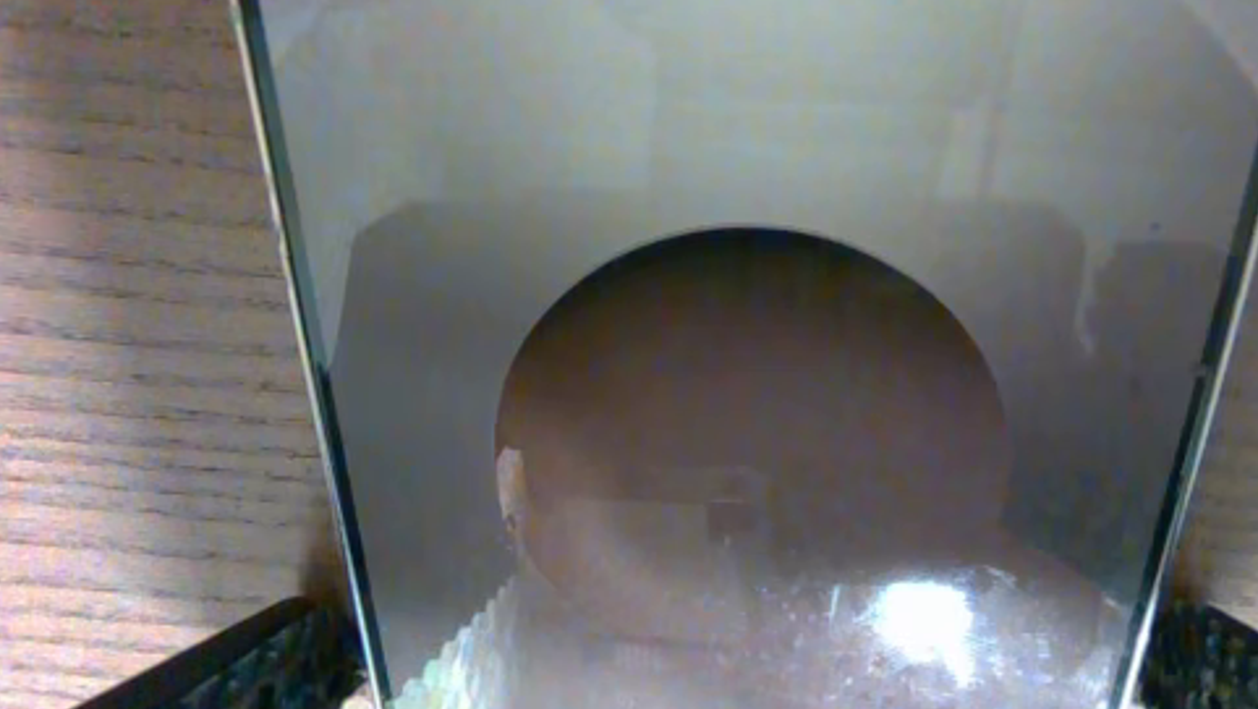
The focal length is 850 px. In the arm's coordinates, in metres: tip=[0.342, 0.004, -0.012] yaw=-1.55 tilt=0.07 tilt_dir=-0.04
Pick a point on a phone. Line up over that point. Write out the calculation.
Phone: pixel (772, 166)
Going straight down, the gripper lands at: (744, 651)
Gap right in the picture ≈ 0.001 m
Gap up in the picture ≈ 0.056 m
Picture right, in the arm's axes = (cos(yaw), sin(yaw)) = (cos(-1.55), sin(-1.55)) = (0.021, -1.000)
Picture up, in the arm's axes = (-sin(yaw), cos(yaw)) = (1.000, 0.021)
Move = gap right × picture right + gap up × picture up = 0.001 × (0.021, -1.000) + 0.056 × (1.000, 0.021) = (0.056, 0.000) m
Goal = tip + move = (0.342, 0.004) + (0.056, 0.000) = (0.398, 0.004) m
Distance to move = √(0.056² + 0.000²) = 0.056 m
Lined up already (within 0.02 m)? 0.056 ≥ 0.02, so no
